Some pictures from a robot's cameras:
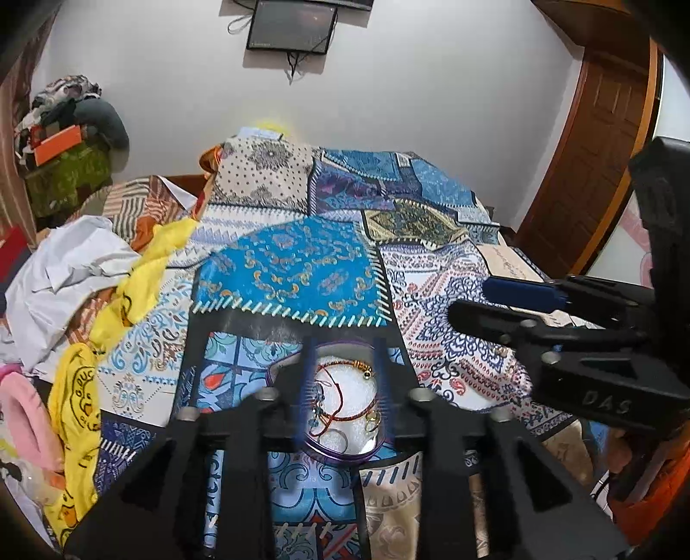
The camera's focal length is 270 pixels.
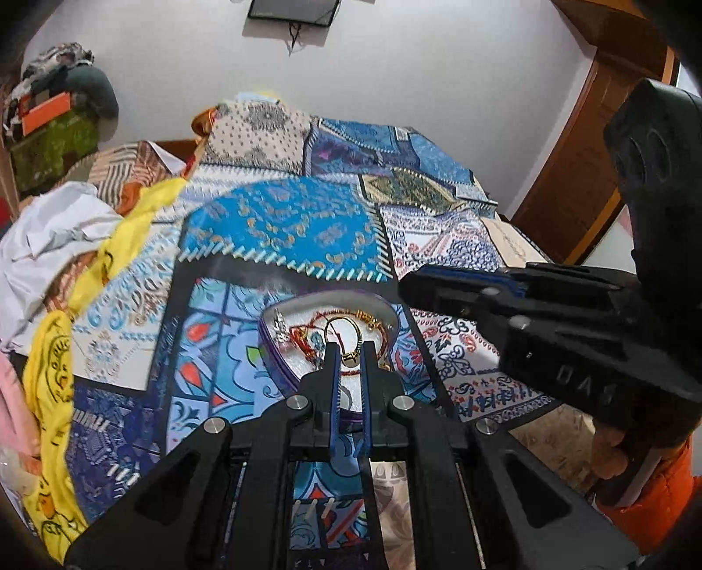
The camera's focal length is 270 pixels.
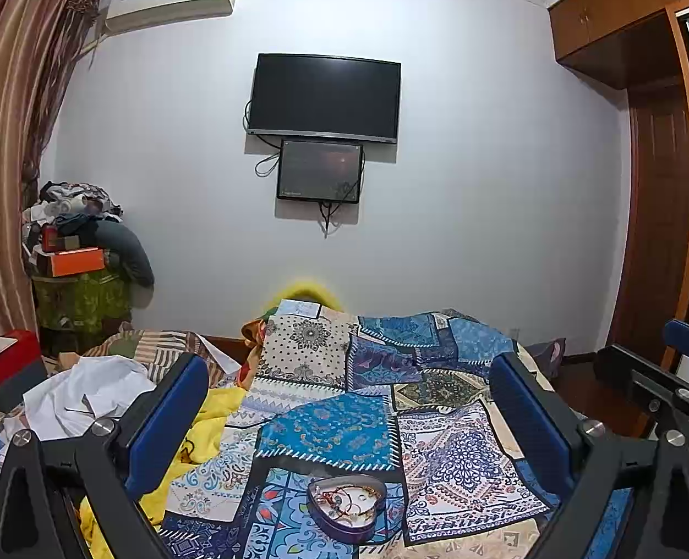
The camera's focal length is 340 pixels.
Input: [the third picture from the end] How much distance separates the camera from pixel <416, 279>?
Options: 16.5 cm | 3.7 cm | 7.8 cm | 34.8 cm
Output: 34.8 cm
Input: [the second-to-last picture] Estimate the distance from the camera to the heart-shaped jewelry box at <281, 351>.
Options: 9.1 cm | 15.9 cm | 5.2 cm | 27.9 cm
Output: 15.9 cm
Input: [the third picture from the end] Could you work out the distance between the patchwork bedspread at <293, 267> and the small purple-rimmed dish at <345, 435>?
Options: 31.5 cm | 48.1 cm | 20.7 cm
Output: 20.7 cm
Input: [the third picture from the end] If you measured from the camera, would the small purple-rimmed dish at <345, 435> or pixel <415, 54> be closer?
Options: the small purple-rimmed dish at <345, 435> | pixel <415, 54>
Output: the small purple-rimmed dish at <345, 435>
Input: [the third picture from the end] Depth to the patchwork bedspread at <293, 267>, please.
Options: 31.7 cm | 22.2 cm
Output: 31.7 cm
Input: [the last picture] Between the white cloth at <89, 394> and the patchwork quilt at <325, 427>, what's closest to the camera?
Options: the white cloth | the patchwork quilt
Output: the patchwork quilt
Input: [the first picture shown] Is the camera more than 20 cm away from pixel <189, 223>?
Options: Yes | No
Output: Yes
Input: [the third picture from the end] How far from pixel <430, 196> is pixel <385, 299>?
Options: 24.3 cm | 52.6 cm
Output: 52.6 cm
